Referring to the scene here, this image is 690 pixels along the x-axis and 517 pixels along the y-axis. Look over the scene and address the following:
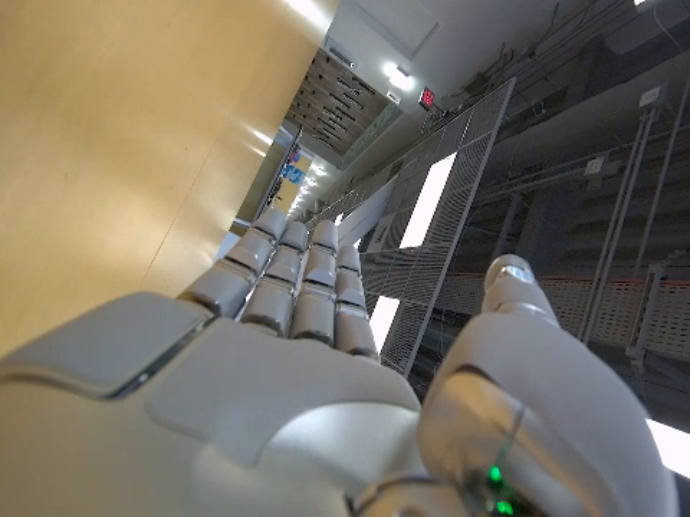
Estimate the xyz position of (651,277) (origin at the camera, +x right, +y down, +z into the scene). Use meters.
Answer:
(1.555, 0.090, 1.497)

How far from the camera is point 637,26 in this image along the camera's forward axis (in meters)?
2.838

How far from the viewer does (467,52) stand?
3920 mm

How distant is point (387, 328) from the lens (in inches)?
126.01

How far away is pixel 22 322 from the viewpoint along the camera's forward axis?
0.222 meters

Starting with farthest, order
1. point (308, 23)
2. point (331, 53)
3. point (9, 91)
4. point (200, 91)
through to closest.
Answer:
1. point (331, 53)
2. point (308, 23)
3. point (200, 91)
4. point (9, 91)

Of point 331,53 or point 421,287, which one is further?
point 331,53

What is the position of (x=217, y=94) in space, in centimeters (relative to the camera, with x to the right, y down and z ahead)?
(-14.5, -17.6, 38.4)

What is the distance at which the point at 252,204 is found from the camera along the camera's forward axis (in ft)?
12.159

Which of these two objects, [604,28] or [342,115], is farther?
[342,115]

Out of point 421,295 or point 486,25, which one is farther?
point 486,25

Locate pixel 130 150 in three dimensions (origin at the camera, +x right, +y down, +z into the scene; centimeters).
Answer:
(-15.6, -7.3, 24.7)

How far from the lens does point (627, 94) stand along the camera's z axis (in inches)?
83.12

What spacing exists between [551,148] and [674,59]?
2.921ft

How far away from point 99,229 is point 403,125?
5180 mm

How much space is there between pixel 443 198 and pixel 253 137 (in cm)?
275.7

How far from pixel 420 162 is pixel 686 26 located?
2.508 meters

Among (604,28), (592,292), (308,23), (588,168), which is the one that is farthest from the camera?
(604,28)

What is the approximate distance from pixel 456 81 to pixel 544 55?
1.133 m

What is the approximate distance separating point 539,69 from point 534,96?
0.273 m

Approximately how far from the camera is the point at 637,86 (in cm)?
205.6

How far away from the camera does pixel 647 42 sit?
288.4 cm

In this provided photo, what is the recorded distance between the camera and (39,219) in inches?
7.49
